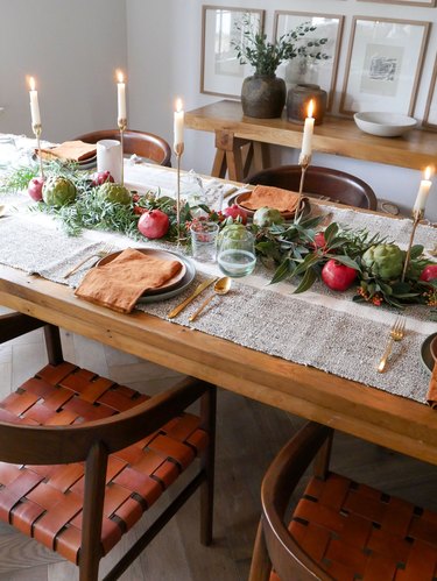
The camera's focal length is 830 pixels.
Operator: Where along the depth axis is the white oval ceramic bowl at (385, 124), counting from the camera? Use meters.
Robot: 3.9 metres
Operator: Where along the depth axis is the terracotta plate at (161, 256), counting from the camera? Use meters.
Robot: 2.2 metres
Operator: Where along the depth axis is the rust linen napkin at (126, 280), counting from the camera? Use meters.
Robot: 2.1 metres
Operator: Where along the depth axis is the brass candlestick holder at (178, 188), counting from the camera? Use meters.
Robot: 2.3 metres
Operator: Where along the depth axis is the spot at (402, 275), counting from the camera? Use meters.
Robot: 2.1 metres
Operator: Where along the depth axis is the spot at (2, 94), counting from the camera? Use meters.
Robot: 4.0 metres
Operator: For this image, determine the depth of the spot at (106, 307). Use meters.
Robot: 2.0 metres
